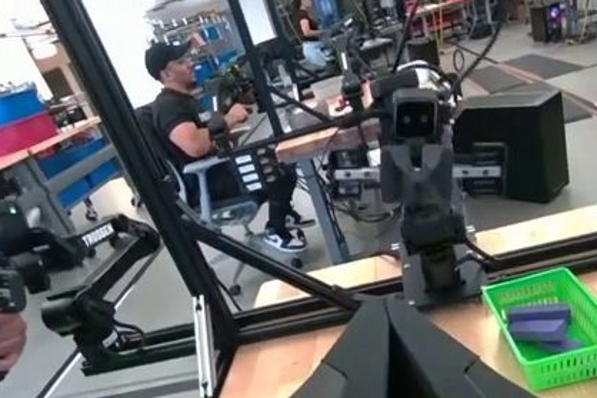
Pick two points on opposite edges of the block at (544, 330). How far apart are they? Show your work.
Physical size ≈ 6.5 cm
Edges: (509, 330), (566, 330)
Apparent size = 566 - 509 = 57 px
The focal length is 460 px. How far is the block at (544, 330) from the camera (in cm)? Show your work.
Depth = focal length * physical size / apparent size = 460 * 6.5 / 57 = 52.5 cm
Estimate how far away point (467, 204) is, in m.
2.67
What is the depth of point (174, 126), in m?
2.06
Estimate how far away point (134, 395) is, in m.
2.04
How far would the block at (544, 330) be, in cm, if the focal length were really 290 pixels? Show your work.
Depth = focal length * physical size / apparent size = 290 * 6.5 / 57 = 33.1 cm
